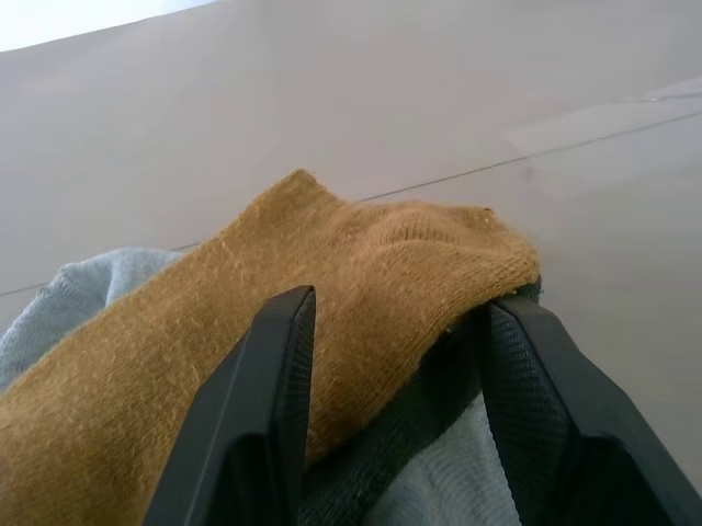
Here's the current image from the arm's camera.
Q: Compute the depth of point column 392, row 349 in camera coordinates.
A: I'd estimate 91 mm.
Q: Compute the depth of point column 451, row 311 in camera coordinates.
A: I'd estimate 88 mm.
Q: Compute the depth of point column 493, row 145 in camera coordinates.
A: I'd estimate 230 mm.
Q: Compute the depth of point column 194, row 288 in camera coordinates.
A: I'd estimate 119 mm.
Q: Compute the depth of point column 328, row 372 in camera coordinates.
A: I'd estimate 95 mm.
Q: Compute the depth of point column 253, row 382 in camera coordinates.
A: I'd estimate 66 mm.
